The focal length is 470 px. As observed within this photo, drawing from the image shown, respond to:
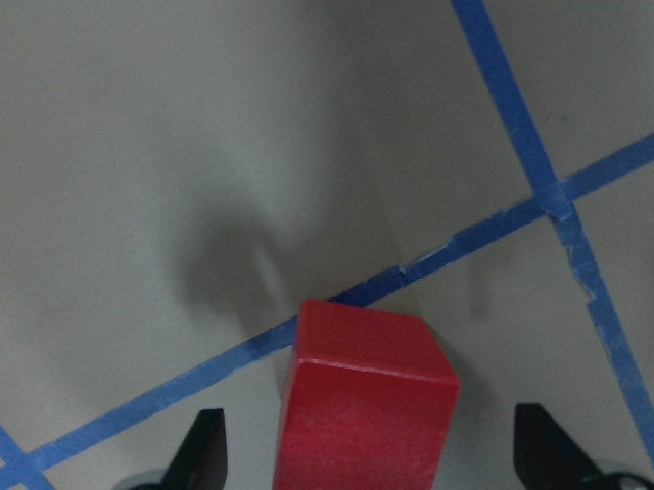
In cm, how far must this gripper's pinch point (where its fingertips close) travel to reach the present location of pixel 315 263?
5.6

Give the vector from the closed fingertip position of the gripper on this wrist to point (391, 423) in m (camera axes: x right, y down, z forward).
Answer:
(0.005, -0.007, -0.026)

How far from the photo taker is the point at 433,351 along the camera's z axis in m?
0.152

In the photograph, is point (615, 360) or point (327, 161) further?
point (615, 360)

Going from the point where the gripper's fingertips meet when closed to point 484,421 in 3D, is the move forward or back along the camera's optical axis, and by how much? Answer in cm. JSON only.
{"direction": "back", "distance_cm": 2.8}

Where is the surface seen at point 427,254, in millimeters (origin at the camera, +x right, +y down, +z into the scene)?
(36, 4, 177)

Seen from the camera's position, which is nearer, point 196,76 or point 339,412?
point 339,412

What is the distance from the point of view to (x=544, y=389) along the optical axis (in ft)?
0.637

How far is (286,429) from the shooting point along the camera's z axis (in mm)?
134

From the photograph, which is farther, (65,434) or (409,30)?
(65,434)

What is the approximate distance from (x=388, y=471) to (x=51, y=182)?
0.478 feet

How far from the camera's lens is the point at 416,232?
17.4 centimetres

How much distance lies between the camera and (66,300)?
17.4cm

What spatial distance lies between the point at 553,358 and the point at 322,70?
0.471 ft

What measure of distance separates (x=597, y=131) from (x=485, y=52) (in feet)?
0.164

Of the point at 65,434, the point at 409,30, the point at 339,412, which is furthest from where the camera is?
the point at 65,434

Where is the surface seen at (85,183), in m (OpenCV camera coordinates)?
(-0.085, -0.021, 0.164)

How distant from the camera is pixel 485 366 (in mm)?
190

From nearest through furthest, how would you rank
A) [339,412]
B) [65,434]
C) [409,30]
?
[339,412] → [409,30] → [65,434]

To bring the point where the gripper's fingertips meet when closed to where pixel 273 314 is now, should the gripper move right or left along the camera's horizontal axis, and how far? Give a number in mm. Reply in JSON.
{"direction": "left", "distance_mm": 34}

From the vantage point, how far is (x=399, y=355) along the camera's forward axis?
143 mm

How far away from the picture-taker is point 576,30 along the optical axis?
0.160 metres

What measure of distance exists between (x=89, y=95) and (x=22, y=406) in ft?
0.404

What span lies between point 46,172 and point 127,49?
0.051 meters

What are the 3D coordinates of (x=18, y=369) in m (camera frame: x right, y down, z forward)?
(-0.119, 0.048, 0.180)

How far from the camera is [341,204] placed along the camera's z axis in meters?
0.170

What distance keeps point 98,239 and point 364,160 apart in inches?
3.89
